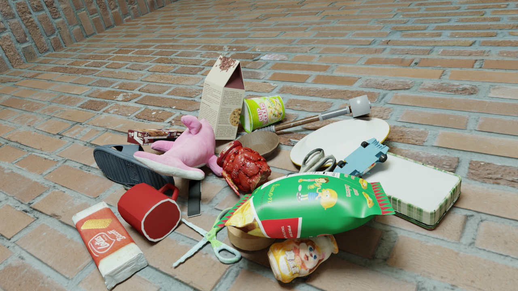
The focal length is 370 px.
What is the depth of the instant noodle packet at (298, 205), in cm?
60.7
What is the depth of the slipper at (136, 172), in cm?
89.9
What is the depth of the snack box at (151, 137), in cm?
95.5
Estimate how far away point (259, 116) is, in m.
0.96
